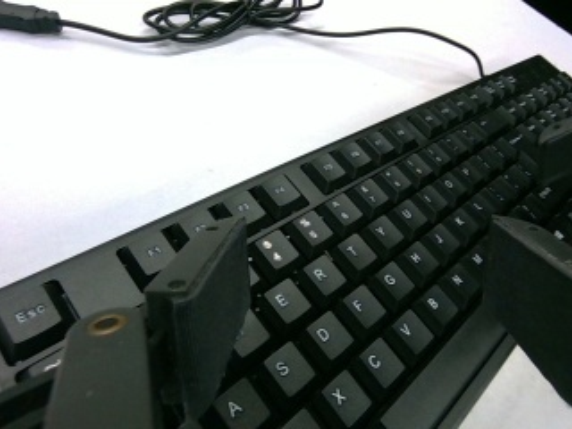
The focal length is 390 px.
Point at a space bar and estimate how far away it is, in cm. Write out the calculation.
Position in the image: (420, 406)
Edge pixels: (430, 364), (459, 390)
Apparent size = √((459 − 430)² + (390 − 364)²) = 39 px
True size ≈ 1.5 cm
Distance from the camera = focal length × true size / apparent size = 390 × 1.5 / 39 = 15.0 cm
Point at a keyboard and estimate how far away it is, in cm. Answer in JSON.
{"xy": [374, 345], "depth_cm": 14.3}
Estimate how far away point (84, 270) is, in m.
0.128
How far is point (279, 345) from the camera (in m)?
0.136
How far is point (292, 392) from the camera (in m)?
0.124
